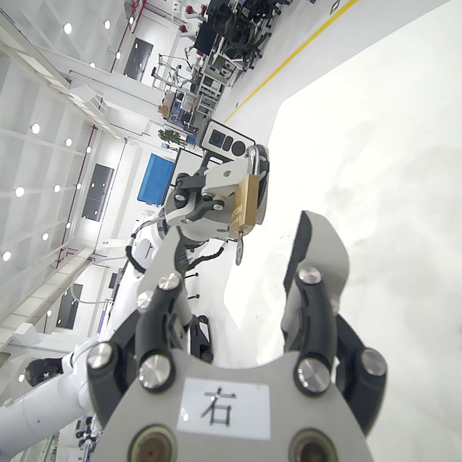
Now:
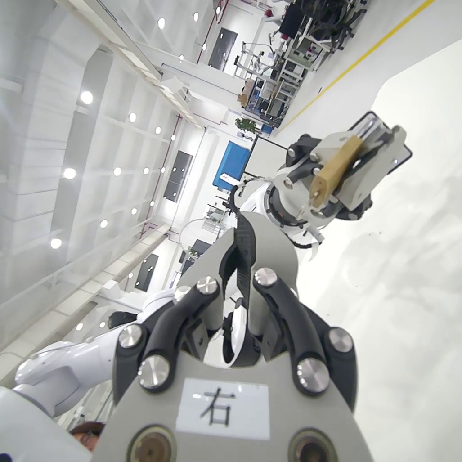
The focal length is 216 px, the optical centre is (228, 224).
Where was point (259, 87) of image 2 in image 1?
[180, 100]
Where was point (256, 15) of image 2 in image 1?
[171, 29]
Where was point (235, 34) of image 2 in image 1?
[151, 46]
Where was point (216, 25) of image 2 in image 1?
[130, 35]
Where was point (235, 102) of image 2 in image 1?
[156, 113]
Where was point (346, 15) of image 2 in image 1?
[254, 37]
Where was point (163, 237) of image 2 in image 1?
[86, 263]
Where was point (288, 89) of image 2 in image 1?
[208, 102]
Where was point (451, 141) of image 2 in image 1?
[337, 153]
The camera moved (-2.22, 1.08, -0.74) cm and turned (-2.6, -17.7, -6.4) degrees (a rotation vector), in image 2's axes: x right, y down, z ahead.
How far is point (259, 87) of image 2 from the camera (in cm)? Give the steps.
In image 1: (180, 100)
Lens distortion: small
Corrected for the turn = (180, 100) rotated by (2.6, 17.7, 6.4) degrees = (262, 87)
Disparity in x = 262 − 259 = 3 px, too small to triangulate
Estimated depth ≈ 517.9 cm
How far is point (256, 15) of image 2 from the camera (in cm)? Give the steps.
In image 1: (171, 29)
Lens distortion: too large to triangulate
Estimated depth ≈ 554.1 cm
